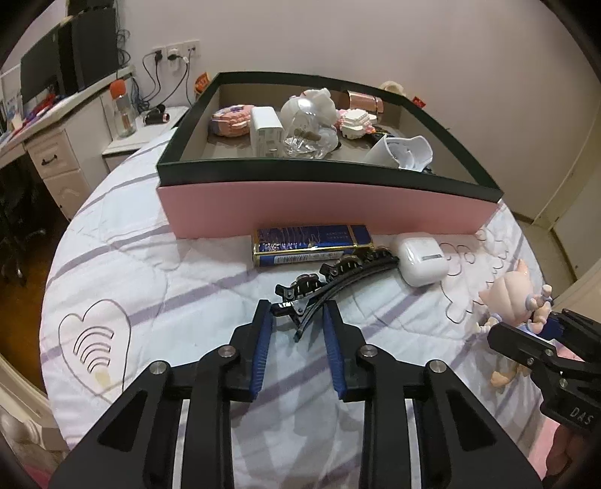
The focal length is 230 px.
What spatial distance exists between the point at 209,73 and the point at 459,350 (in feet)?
3.947

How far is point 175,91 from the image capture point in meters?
0.820

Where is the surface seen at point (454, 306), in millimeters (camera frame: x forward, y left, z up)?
(141, -120, -44)

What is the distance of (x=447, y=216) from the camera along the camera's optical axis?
0.162 meters

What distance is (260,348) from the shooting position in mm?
88

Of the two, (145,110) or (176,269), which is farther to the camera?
(145,110)

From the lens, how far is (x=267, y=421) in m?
0.089

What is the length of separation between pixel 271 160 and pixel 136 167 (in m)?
0.166

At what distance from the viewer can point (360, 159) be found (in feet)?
0.743

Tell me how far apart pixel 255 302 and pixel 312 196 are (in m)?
0.069

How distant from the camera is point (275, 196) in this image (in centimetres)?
12.8

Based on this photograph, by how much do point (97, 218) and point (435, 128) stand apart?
0.380 meters

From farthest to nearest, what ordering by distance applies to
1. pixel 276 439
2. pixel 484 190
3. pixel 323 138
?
pixel 323 138
pixel 484 190
pixel 276 439

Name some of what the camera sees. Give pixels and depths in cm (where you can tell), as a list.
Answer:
- pink box [319, 205]: 13.8 cm
- black hair clip [331, 284]: 12.7 cm
- white earbud case [423, 260]: 14.1 cm
- clear glass bottle [308, 135]
- white charger [267, 130]: 16.6 cm
- bed [169, 271]: 12.8 cm

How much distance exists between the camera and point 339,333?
9.2 cm

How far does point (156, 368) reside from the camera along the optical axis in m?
0.063

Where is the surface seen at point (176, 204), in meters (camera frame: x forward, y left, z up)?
(0.121, 0.069, 0.025)

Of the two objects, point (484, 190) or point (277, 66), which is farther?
point (277, 66)
